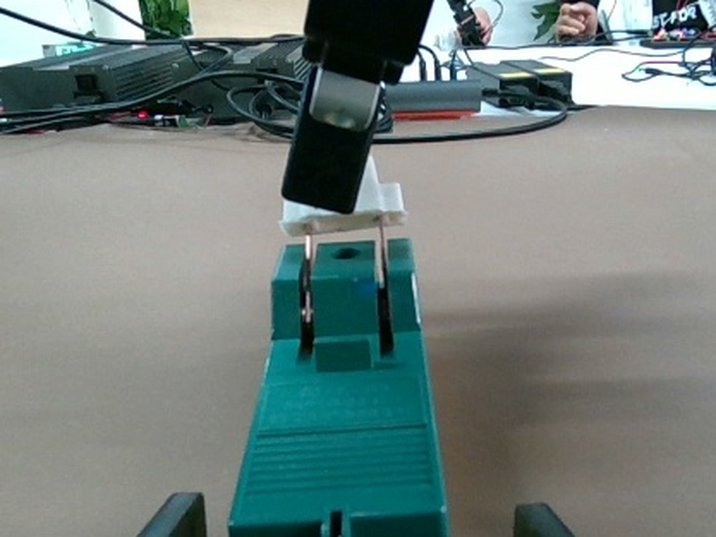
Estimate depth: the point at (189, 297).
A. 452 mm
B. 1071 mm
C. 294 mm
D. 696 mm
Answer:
C. 294 mm
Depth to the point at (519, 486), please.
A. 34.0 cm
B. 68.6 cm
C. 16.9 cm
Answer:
C. 16.9 cm
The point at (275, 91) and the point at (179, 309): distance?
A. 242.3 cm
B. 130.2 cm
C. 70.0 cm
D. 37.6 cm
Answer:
D. 37.6 cm
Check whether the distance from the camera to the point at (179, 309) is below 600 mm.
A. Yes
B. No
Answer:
A. Yes
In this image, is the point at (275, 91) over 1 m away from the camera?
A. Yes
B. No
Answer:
B. No
